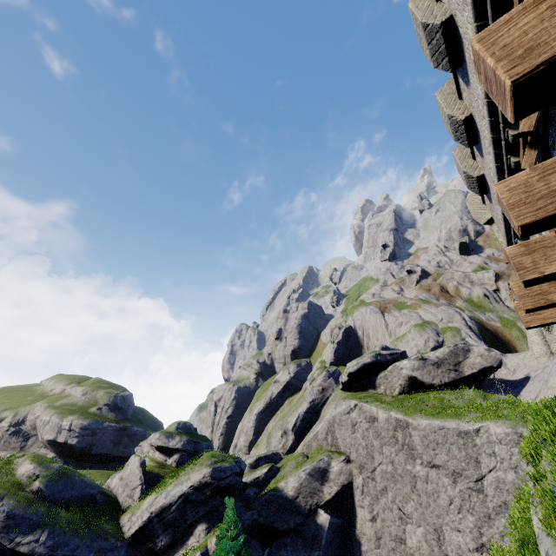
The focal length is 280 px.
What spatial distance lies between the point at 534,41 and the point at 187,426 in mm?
47408

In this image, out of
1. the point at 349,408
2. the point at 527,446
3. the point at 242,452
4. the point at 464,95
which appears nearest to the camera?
the point at 464,95

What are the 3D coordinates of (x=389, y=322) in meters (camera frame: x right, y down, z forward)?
(24.07, 9.65, 59.94)

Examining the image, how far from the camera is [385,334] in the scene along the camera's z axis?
59.2m

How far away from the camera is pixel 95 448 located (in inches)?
1809

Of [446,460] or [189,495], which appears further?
[189,495]

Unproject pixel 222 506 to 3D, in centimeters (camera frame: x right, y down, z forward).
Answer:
(-540, 2241, 2722)

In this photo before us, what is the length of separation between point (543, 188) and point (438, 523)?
3185 centimetres

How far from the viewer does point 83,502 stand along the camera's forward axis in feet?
89.8

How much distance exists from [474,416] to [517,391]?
669 inches

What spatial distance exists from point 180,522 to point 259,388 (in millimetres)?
47397

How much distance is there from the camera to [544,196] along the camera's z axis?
2432 mm

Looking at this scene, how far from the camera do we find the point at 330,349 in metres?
66.9

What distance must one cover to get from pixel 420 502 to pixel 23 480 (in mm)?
36809

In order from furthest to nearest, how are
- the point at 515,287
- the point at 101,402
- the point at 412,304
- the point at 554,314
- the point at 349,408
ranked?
1. the point at 412,304
2. the point at 101,402
3. the point at 349,408
4. the point at 554,314
5. the point at 515,287

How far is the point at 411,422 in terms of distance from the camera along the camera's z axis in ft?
89.6

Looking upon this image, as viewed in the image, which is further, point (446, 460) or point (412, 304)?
point (412, 304)

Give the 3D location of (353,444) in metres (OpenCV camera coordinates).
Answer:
(8.75, 19.37, 32.38)

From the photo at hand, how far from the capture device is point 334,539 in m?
30.1

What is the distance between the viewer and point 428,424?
25.8 metres

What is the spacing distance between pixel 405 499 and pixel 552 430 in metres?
19.5

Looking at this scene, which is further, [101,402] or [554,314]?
[101,402]

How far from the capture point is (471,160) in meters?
10.9
